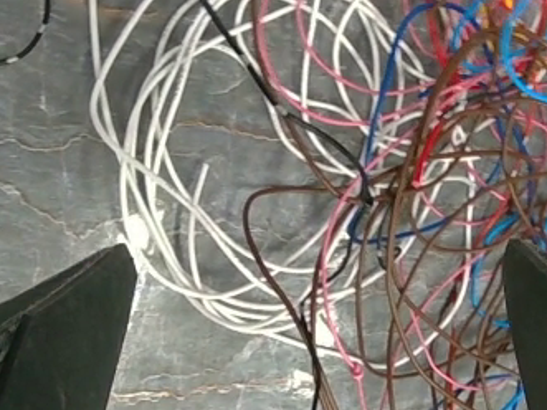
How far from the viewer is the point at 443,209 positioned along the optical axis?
0.252m

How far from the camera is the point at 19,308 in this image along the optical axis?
0.353 ft

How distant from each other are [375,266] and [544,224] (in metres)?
0.082

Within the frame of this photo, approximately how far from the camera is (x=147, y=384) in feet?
0.730

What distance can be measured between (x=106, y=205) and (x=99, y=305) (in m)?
0.072

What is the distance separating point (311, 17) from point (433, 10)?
0.049 m

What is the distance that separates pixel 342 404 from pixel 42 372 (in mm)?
174

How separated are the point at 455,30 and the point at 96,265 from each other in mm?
157

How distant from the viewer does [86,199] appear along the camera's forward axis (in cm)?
19.7

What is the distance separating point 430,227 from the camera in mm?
249

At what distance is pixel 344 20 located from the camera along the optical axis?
0.686 ft

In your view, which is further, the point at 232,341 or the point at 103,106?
the point at 232,341

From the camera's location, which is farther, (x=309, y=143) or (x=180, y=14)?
(x=309, y=143)

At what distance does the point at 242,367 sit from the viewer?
236mm

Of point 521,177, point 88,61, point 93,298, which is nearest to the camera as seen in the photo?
point 93,298

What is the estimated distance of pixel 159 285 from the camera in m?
0.215

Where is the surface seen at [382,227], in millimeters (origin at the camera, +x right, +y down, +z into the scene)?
(41, 8, 239)

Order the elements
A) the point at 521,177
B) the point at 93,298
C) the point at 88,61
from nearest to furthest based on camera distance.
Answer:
the point at 93,298, the point at 88,61, the point at 521,177

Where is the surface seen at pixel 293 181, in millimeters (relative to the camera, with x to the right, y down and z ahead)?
(7, -8, 224)

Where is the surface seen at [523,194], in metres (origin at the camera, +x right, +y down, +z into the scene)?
(0.105, -0.004, 0.265)

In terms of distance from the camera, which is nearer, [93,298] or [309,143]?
[93,298]

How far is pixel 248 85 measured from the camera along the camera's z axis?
208mm

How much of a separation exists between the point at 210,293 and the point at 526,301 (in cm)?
10.9
